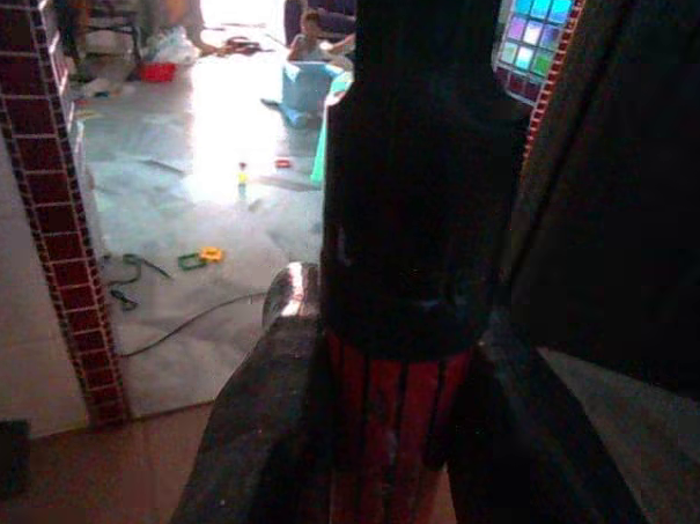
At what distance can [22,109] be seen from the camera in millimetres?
597

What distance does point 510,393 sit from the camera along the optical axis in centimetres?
6.0

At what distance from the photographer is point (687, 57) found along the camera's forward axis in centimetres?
89.1

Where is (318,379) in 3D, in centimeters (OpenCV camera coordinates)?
(-0.4, 1.6, 6.4)

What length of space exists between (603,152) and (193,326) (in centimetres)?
105.9

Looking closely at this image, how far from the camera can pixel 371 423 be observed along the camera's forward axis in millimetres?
69

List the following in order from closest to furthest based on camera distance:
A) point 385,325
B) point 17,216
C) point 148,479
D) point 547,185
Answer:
point 385,325 → point 17,216 → point 148,479 → point 547,185

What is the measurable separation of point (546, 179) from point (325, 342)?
1131 millimetres

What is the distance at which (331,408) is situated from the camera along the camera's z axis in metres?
0.07

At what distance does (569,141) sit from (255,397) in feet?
3.71

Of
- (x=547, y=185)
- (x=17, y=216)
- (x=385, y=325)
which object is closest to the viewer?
(x=385, y=325)

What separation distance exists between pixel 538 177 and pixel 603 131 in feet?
0.51

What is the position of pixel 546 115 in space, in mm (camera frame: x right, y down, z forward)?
(414, -310, 991)

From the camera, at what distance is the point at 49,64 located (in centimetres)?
58.3

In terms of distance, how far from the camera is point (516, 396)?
6.0cm

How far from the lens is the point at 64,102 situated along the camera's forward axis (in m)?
0.63

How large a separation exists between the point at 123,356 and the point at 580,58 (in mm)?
1190

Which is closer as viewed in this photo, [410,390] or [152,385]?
[410,390]

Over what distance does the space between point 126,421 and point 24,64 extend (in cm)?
71.3

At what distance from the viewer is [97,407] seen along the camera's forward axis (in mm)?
934

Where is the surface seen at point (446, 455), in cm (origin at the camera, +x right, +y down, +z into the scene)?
(1.5, 3.1, 7.6)

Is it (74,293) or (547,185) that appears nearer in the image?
(74,293)

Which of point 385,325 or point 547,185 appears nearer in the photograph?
point 385,325
